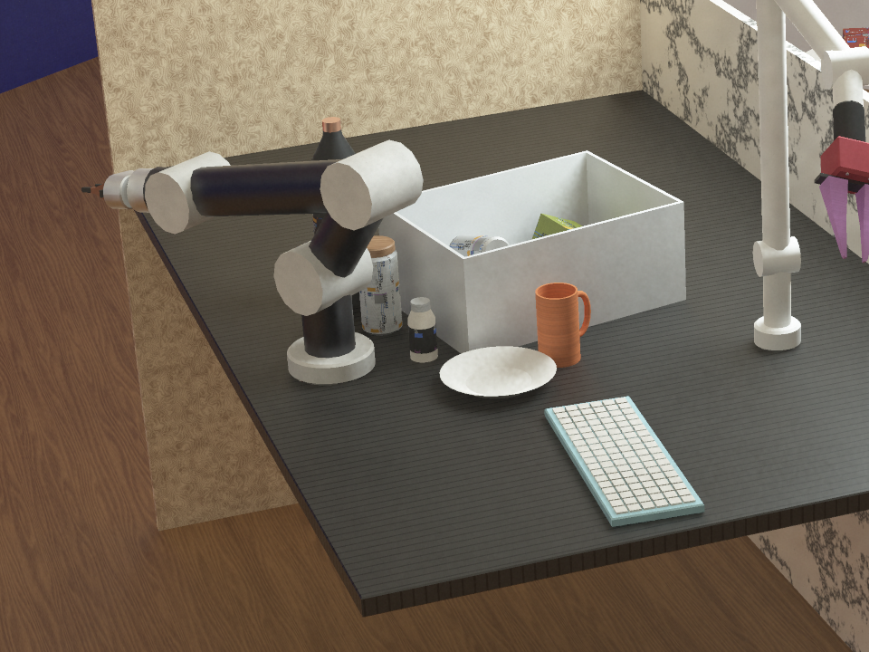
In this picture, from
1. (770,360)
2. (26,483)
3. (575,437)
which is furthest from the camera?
(26,483)

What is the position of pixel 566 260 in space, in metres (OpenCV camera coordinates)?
(0.206, -0.103, 3.801)

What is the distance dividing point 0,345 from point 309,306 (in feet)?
7.772

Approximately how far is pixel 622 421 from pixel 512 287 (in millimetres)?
360

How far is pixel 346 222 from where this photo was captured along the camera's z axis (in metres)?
3.561

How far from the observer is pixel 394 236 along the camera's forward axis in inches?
154.59

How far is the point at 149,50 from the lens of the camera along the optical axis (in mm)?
4584

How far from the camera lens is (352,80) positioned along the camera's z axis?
4.728 m

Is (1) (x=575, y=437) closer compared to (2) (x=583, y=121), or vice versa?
(1) (x=575, y=437)

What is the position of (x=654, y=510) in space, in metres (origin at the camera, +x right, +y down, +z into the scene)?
(0.297, 0.248, 3.266)

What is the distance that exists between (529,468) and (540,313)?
0.356 metres

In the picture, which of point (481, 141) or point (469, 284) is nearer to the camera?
point (469, 284)

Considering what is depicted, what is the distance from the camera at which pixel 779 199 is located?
3.651m

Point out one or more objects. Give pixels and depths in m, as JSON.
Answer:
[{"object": "keyboard", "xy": [623, 462], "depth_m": 3.393}, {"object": "jar", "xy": [382, 290], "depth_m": 3.846}]

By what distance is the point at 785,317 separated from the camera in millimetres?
3725

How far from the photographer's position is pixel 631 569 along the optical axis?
470.5 centimetres

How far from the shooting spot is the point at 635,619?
4.531 metres

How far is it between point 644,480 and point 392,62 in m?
1.620
